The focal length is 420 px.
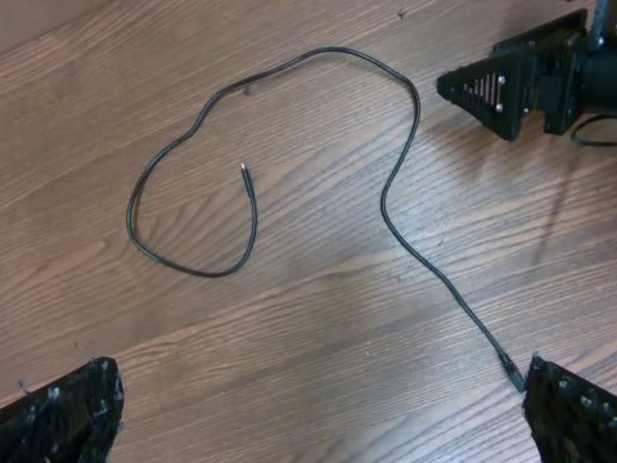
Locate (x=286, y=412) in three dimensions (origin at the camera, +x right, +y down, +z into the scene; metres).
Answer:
(-0.023, 0.186, 0.430)

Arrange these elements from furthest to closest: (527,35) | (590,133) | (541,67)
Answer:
(590,133) → (527,35) → (541,67)

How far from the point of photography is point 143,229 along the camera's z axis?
46.5 centimetres

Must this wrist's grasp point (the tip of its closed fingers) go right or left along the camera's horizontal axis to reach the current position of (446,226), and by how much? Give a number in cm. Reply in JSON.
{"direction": "right", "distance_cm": 13.6}

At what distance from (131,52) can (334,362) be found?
409mm

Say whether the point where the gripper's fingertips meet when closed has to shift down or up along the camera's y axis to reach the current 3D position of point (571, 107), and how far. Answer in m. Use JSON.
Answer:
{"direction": "up", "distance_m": 0.127}

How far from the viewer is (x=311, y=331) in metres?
0.430

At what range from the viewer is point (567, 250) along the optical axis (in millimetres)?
396

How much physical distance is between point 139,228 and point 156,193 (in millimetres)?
42

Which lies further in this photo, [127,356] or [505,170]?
[127,356]

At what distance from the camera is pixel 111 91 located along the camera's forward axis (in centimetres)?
48.1

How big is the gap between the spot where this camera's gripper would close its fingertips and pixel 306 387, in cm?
35.6

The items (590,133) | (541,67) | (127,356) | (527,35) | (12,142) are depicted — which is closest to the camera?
(541,67)

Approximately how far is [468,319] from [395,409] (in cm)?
11.6

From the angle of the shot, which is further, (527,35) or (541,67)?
(527,35)

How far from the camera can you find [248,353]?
43.9 centimetres

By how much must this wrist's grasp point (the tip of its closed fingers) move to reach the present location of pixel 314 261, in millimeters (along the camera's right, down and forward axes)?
(3, -3, 338)

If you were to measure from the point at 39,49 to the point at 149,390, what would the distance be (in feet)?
1.351

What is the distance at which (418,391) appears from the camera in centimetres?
41.1

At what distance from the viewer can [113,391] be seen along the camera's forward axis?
9.6 cm

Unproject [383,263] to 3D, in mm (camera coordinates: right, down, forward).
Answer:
(77, 32, 423)

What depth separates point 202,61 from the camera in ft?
1.529

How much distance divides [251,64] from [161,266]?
0.787ft

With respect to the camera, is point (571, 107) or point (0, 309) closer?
point (571, 107)

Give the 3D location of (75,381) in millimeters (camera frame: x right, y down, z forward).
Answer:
(-44, 28, 80)

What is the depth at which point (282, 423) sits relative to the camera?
1.409 ft

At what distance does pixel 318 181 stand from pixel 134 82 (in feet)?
0.786
